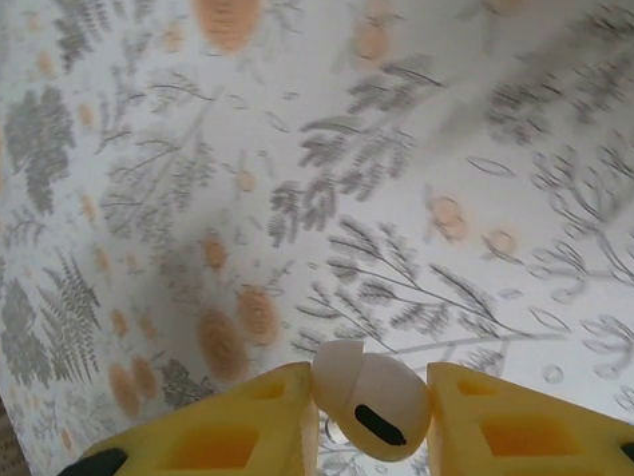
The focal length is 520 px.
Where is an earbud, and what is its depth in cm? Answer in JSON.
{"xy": [371, 396], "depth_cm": 8.0}
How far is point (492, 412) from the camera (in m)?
0.072
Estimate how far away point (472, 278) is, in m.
0.165
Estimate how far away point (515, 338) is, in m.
0.160
